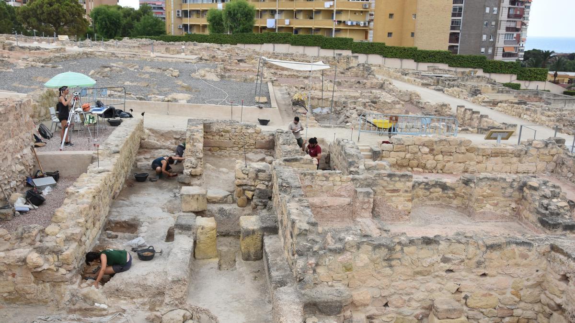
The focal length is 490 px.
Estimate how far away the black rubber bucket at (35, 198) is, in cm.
876.6
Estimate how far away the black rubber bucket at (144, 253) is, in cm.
820.3
